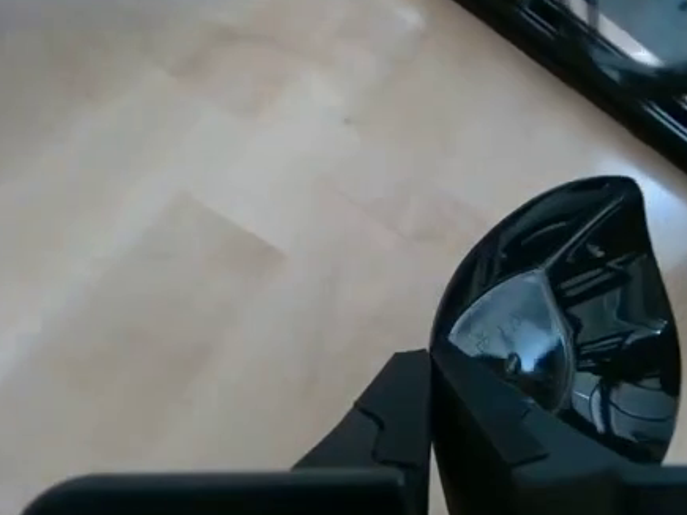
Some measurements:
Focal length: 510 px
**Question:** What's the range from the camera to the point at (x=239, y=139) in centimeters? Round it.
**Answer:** Roughly 23 cm

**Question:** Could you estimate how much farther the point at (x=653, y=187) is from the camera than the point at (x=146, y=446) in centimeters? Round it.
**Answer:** Roughly 21 cm

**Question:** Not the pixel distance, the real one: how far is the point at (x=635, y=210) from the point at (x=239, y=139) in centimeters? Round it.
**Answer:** Roughly 17 cm

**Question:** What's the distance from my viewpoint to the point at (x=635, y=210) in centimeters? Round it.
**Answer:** Roughly 12 cm

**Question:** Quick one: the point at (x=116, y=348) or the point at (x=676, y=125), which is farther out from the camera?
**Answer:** The point at (x=676, y=125)

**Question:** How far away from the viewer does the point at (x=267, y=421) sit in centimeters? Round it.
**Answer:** Roughly 17 cm

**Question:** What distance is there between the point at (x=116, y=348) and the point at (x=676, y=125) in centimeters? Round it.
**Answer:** Roughly 43 cm

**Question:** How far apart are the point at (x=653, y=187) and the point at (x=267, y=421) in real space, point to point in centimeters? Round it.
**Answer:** Roughly 34 cm

